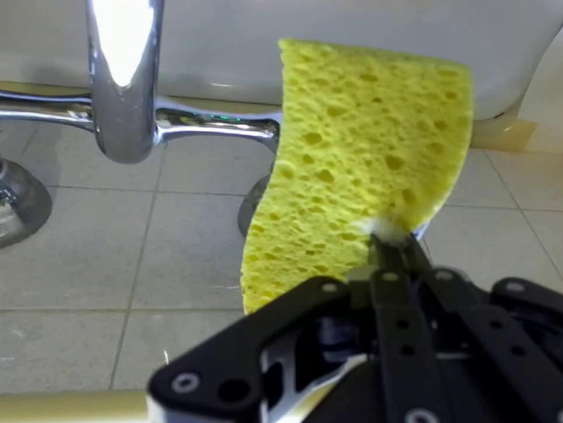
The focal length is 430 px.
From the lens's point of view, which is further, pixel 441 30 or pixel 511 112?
pixel 511 112

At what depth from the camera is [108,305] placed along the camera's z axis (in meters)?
0.278

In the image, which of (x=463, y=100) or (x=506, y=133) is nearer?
(x=463, y=100)

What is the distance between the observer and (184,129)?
26.3 centimetres

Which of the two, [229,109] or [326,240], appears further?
[229,109]

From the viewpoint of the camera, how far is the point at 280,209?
14.9 cm

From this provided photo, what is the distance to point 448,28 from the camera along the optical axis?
391 millimetres

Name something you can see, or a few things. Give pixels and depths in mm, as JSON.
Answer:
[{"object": "yellow sponge", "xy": [361, 147], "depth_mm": 139}]

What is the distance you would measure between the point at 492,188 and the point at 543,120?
8.5 cm

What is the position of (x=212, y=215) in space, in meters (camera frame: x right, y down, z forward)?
(-0.054, 0.003, 0.343)

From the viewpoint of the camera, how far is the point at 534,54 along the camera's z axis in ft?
1.295

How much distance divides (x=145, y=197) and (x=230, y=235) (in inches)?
2.98

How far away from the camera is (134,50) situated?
0.588 ft

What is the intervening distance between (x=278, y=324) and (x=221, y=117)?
190 mm

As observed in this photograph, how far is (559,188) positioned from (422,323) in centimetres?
41.3

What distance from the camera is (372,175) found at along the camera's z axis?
14.2cm

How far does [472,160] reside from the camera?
1.428 ft

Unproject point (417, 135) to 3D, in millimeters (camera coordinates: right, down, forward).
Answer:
(44, -24, 136)
